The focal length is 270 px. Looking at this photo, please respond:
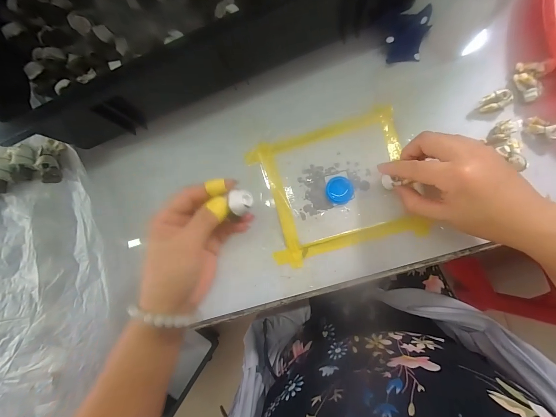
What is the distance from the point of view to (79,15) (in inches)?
11.65

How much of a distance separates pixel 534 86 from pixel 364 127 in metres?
0.17

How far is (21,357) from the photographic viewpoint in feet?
0.99

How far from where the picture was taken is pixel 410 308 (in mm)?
369

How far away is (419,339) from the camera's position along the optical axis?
11.32 inches

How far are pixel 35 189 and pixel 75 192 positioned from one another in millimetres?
43

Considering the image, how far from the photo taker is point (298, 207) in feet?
1.01

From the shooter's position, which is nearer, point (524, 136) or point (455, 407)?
point (455, 407)

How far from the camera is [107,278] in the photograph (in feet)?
1.04

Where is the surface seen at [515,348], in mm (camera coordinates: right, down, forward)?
(219, 129, 254)

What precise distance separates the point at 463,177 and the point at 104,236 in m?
0.37

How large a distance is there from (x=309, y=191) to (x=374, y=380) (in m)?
0.19

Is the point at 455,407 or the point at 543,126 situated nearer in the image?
the point at 455,407

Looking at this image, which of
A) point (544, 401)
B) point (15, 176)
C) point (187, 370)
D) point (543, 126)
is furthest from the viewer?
point (187, 370)

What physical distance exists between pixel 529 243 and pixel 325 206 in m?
0.17

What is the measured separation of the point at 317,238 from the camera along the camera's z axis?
30.4cm

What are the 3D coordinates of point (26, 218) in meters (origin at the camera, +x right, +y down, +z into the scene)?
(-0.289, 0.011, 0.317)

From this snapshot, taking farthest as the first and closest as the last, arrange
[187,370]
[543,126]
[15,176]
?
[187,370] → [15,176] → [543,126]

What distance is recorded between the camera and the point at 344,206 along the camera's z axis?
0.990 feet

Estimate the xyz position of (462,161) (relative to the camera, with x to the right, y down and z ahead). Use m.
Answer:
(0.149, -0.037, 0.221)

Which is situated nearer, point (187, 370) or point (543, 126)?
point (543, 126)

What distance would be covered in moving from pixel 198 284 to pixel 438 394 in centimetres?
20.9

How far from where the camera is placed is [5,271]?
315 millimetres
